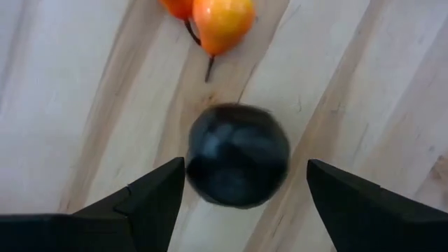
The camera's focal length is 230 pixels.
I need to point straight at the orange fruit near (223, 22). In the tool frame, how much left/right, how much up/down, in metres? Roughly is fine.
You'd move 0.01 m to the left and 0.07 m up.
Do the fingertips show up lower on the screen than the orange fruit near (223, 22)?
Yes.
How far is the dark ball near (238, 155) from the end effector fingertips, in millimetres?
About 20 mm.
